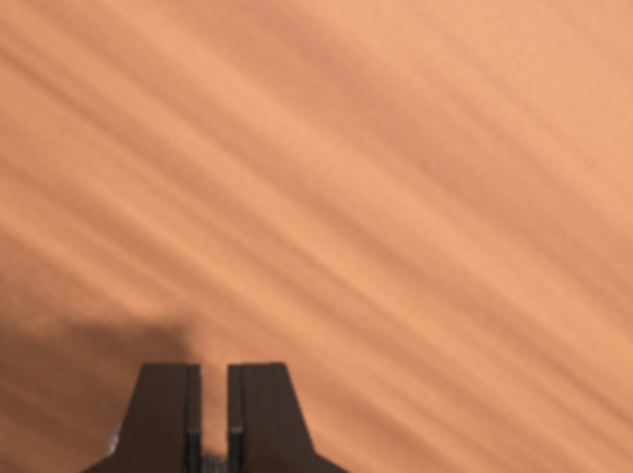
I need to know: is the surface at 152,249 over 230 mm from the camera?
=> no
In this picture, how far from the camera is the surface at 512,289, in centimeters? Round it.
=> about 13 cm
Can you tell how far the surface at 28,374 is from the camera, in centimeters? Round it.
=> about 13 cm
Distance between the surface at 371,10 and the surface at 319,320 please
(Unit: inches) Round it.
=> about 2 in
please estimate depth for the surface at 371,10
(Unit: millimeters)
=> about 110 mm
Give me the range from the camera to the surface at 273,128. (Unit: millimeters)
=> about 115 mm
